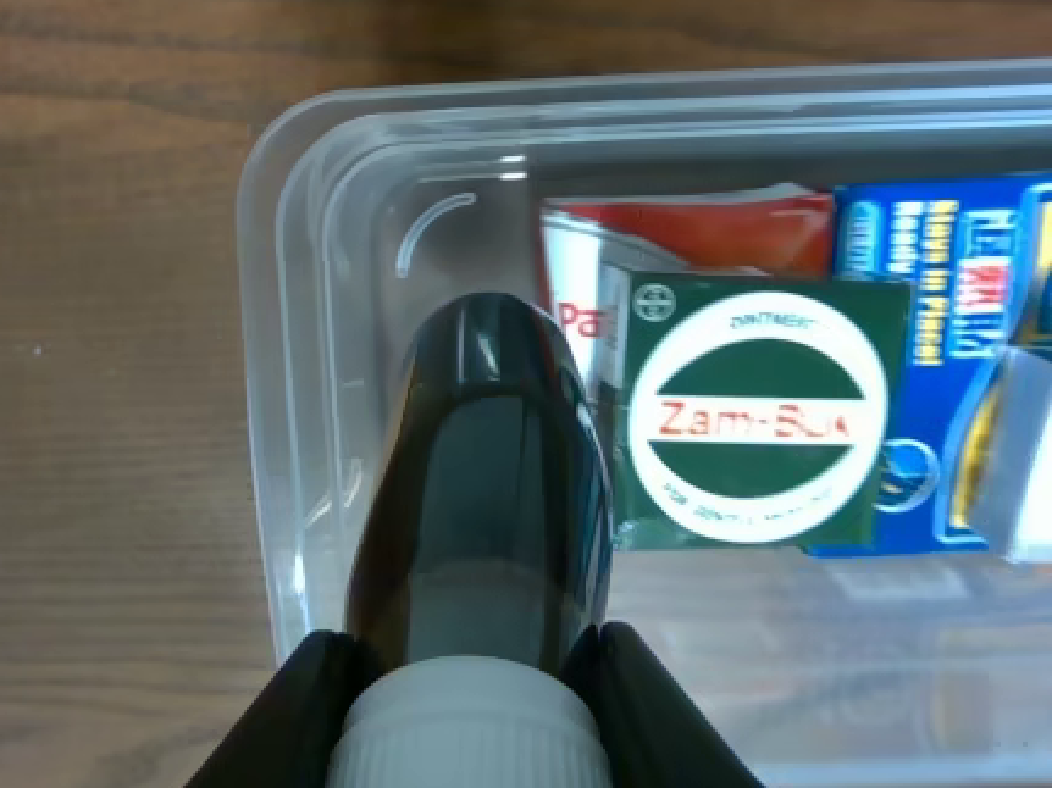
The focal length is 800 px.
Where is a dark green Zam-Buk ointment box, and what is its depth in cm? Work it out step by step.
Location: (748, 364)
Opposite edges: (741, 542), (755, 279)
Size in the image = √((755 − 741)² + (542 − 279)²) = 263 px
Actual size ≈ 5.8 cm
Distance = focal length × actual size ÷ size in the image = 800 × 5.8 ÷ 263 = 17.6 cm
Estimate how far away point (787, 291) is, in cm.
16.3
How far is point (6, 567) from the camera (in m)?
0.254
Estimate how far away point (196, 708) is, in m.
0.264
